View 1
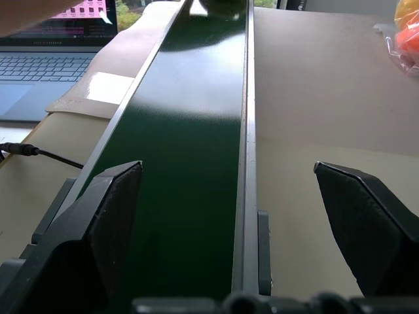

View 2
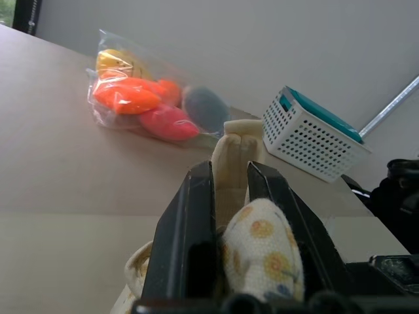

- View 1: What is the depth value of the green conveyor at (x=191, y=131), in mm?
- ~153 mm
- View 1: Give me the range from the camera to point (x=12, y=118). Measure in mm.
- ~349 mm
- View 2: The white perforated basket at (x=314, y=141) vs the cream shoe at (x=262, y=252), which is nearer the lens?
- the cream shoe
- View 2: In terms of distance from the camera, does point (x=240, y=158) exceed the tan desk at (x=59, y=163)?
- no
